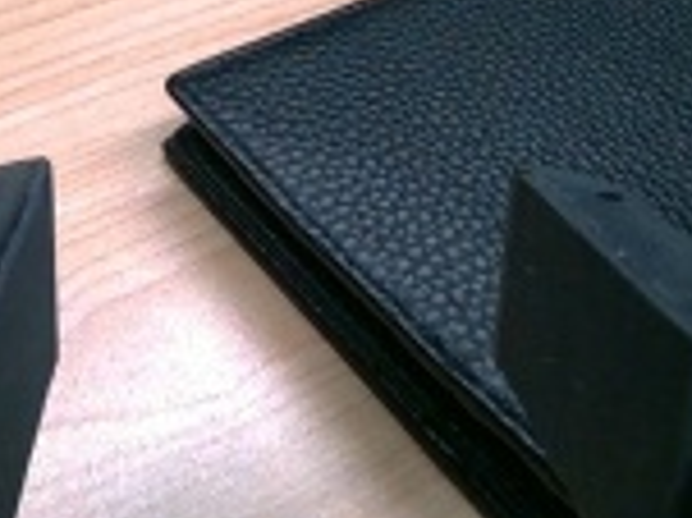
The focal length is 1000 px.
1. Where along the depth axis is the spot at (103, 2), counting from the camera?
~19.4 cm.
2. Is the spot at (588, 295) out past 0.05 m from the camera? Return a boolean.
True
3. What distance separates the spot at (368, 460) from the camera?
~14.4 cm.
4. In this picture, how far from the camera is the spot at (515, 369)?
~10.2 cm.
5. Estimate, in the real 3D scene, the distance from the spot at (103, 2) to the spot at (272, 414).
~9.6 cm.
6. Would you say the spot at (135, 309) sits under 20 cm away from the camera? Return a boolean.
True
